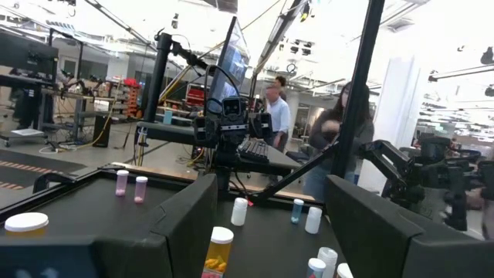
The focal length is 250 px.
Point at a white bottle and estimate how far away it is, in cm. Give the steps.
Position in the image: (239, 212)
Endpoints: (237, 225), (241, 198)
Apparent span = √((241 - 237)² + (225 - 198)²) = 27 px
Actual span ≈ 5.4 cm
Distance = focal length · actual span / apparent span = 250 · 5.4 / 27 = 50.0 cm
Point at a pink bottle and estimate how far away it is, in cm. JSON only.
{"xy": [141, 181], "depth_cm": 56.3}
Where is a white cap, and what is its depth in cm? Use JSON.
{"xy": [25, 222], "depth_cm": 35.0}
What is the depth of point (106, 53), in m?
4.518
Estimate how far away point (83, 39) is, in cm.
447.5
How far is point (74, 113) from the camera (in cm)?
373.6
